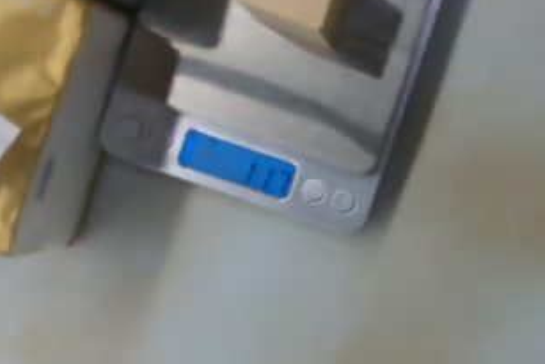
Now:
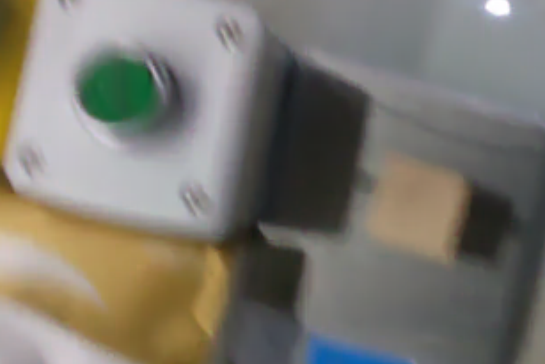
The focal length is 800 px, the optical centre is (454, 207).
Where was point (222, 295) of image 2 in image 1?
[75, 46]
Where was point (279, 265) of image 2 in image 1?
[158, 51]
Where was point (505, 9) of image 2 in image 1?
out of view
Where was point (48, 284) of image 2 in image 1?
out of view
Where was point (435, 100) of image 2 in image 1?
out of view
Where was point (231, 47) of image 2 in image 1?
out of view
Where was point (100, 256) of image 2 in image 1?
out of view
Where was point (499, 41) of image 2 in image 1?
out of view
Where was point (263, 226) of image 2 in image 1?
[144, 9]
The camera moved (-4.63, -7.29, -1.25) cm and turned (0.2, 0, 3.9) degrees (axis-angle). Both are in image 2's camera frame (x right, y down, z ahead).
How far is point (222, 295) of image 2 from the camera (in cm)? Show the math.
Match in image 1: (75, 46)
Lens distortion: small
Corrected for the turn = (75, 46) rotated by (-0.2, 0, -3.9) degrees = (65, 75)
Disparity in y = 75 - 295 = -220 px
Pixels from centre = 75 - 207 = -132 px
Depth = (focal length * move down - pixels from centre * move ahead) / disparity = (800 * (-7.29) - (-132) * (-1.25)) / (-220) = (-5832 - 165) / (-220) = -5997 / (-220) = 27.3 cm
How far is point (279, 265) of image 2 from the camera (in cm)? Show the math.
Match in image 1: (158, 51)
Lens distortion: small
Corrected for the turn = (158, 51) rotated by (-0.2, 0, -3.9) degrees = (148, 74)
Disparity in y = 74 - 265 = -191 px
Pixels from centre = 74 - 207 = -133 px
Depth = (focal length * move down - pixels from centre * move ahead) / disparity = (800 * (-7.29) - (-133) * (-1.25)) / (-191) = (-5832 - 166.25) / (-191) = -5998.25 / (-191) = 31.4 cm
